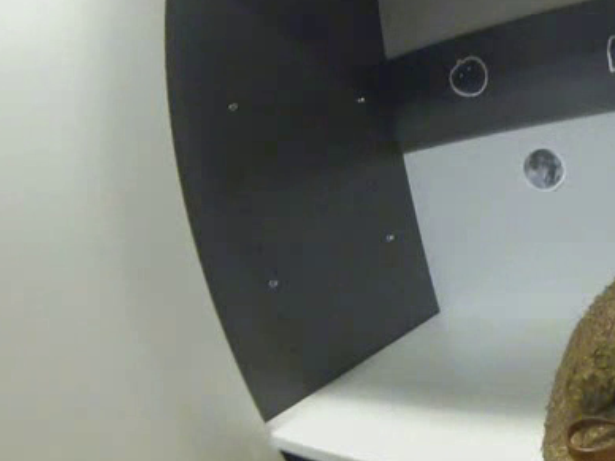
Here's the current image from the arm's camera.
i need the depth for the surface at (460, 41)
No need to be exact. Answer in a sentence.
It's 49 centimeters away.
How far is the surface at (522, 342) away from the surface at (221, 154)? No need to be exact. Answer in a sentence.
It's about 33 centimeters.
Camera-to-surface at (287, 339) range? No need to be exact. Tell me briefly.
About 43 centimeters.
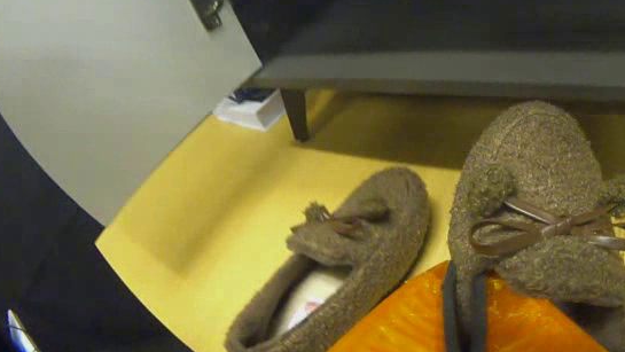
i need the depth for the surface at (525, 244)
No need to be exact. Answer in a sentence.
It's 11 centimeters away.
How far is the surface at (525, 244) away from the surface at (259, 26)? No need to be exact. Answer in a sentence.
It's about 35 centimeters.
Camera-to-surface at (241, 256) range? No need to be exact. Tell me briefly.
About 39 centimeters.
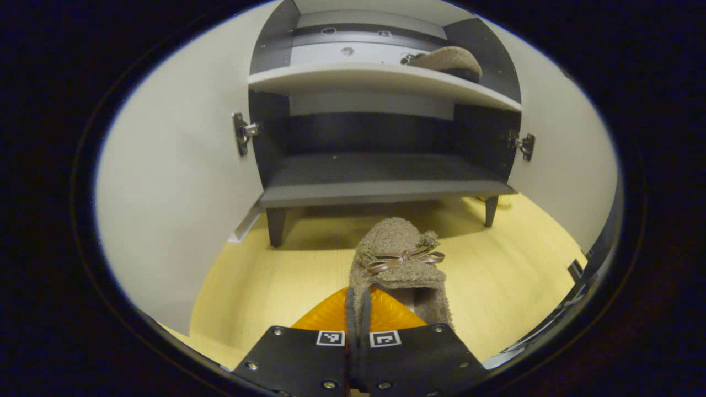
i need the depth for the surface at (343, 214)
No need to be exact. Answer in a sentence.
It's 36 centimeters away.
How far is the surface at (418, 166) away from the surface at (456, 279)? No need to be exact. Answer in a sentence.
It's about 23 centimeters.
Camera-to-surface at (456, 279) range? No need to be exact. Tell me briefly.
About 20 centimeters.
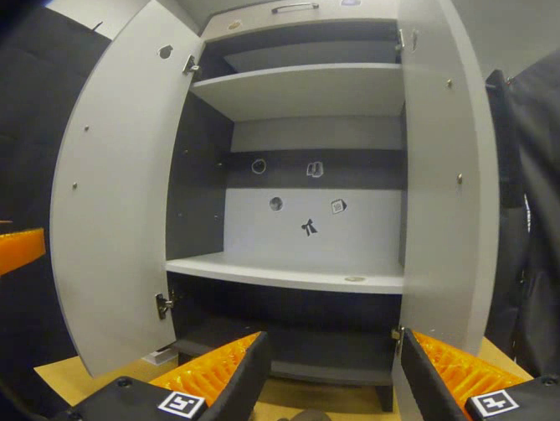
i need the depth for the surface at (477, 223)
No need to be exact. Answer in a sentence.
It's 13 centimeters away.
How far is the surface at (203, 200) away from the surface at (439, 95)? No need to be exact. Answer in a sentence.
It's about 61 centimeters.
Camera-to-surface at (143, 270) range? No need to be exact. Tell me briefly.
About 45 centimeters.
